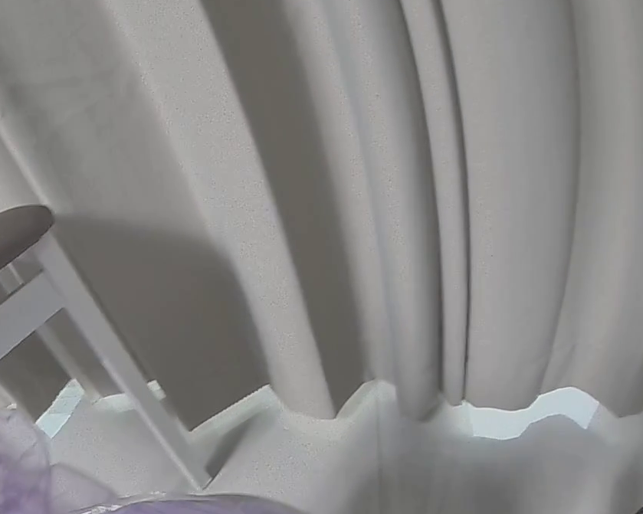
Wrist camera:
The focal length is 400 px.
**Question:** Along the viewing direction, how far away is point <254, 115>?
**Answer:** around 357 millimetres

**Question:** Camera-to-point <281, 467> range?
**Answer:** around 510 millimetres

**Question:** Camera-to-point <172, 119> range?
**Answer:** around 417 millimetres

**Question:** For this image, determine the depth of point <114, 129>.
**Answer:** around 398 millimetres

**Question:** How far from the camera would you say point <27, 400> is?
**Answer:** around 622 millimetres

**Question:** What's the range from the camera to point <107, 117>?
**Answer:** around 390 millimetres

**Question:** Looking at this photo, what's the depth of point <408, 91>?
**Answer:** around 340 millimetres

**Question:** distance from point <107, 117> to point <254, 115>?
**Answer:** around 169 millimetres

